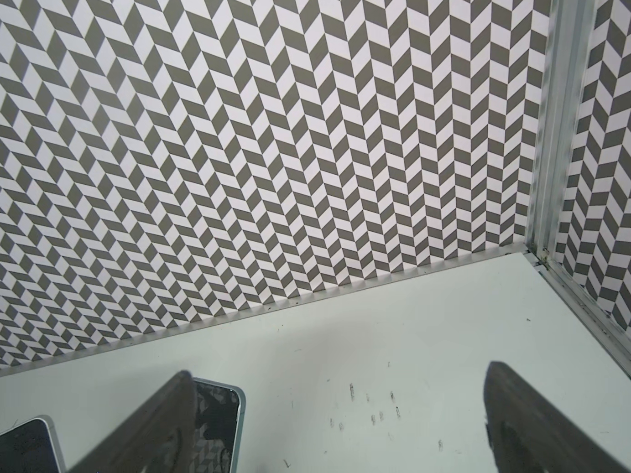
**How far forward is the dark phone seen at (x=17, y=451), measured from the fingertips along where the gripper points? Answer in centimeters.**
Approximately 10.2 centimeters.

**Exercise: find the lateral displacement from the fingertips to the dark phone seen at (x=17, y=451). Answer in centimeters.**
It's 29.3 centimeters to the left.

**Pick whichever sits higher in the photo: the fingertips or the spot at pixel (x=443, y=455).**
The fingertips are higher in the photo.

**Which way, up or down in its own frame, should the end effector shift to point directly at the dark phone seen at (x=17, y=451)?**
Move down.

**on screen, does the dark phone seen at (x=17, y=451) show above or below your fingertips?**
In the camera image, the dark phone seen at (x=17, y=451) is below the fingertips.

